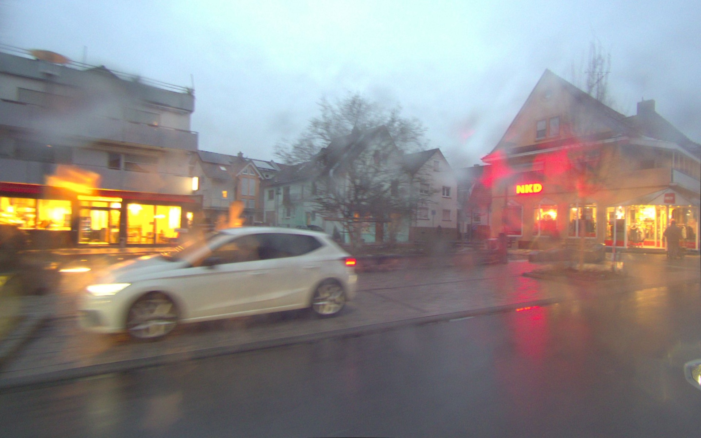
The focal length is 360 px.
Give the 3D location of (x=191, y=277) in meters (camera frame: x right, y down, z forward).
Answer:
(-2.19, 0.73, 4.87)

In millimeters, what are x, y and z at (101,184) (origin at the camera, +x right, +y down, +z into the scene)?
(-14536, -2069, 20781)

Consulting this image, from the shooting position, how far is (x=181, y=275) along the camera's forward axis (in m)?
4.80

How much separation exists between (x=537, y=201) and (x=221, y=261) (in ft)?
87.6

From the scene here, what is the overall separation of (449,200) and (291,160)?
104 ft

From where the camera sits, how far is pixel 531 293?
8283mm

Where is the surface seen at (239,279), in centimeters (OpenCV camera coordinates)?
(-164, 79, 516)

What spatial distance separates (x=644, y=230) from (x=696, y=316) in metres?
22.3

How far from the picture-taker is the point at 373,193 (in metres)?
14.0

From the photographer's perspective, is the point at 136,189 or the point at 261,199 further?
the point at 261,199

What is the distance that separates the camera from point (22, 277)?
704cm

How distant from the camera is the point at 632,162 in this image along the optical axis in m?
25.7

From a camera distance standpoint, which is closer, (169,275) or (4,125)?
(169,275)

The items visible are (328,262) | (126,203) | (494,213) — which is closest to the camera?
(328,262)

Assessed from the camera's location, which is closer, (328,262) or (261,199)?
(328,262)

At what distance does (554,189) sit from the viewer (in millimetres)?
26575

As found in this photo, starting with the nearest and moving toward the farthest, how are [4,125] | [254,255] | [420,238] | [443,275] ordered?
[254,255], [443,275], [420,238], [4,125]

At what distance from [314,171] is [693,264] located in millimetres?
15568

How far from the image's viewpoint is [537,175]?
110 ft

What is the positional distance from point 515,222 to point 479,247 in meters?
16.8

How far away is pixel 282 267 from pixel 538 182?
26.9 meters

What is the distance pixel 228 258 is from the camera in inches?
215

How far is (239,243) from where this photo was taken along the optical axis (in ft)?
18.5
